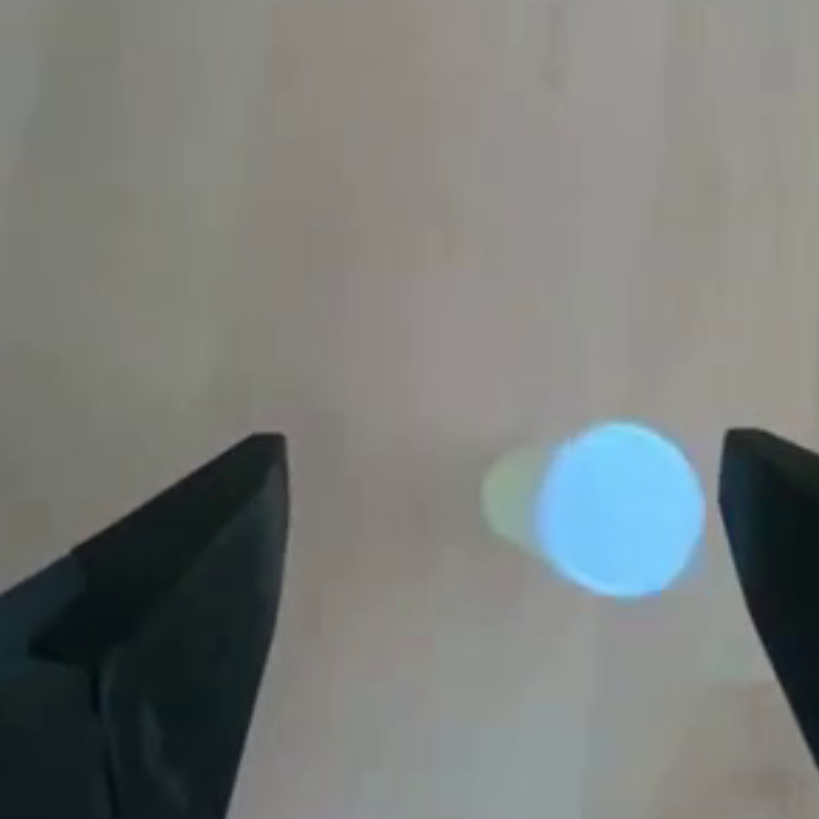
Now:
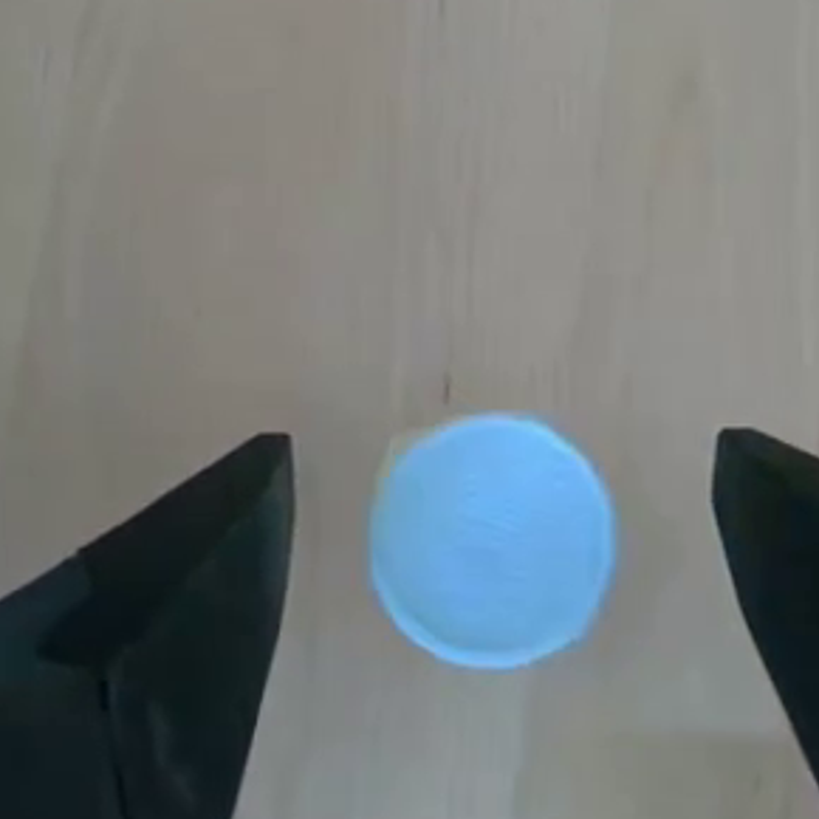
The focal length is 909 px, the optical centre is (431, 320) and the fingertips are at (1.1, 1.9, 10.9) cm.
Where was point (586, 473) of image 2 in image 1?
[685, 466]
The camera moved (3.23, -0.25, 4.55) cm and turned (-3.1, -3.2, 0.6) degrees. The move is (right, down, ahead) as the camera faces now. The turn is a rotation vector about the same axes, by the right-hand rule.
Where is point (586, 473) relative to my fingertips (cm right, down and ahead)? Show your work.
Same point in image 1: (685, 466)
Lens distortion: small
Without the rotation = (685, 466) rotated by (3.1, 3.2, -0.6) degrees = (740, 415)
Disparity in x = 740 - 586 = 154 px
Pixels from centre = 740 - 431 = 309 px
Depth = (focal length · move right - pixels from centre · move ahead) / disparity = (909 · 3.23 - 309 · 4.55) / 154 = (2936.07 - 1405.95) / 154 = 1530.12 / 154 = 9.9 cm
Right of the camera = (x - centre x) · depth / focal length = (586 - 431) · 9.9 / 909 = 1.7 cm
Down from the camera = (y - centre y) · depth / focal length = (473 - 320) · 9.9 / 909 = 1.7 cm
Offset = (right, down, depth) - fingertips = (1.7, 1.7, 9.9) - (1.1, 1.9, 10.9) = (0.6, -0.2, -1.0) cm
If I closed now, would that point be between the fingertips? yes
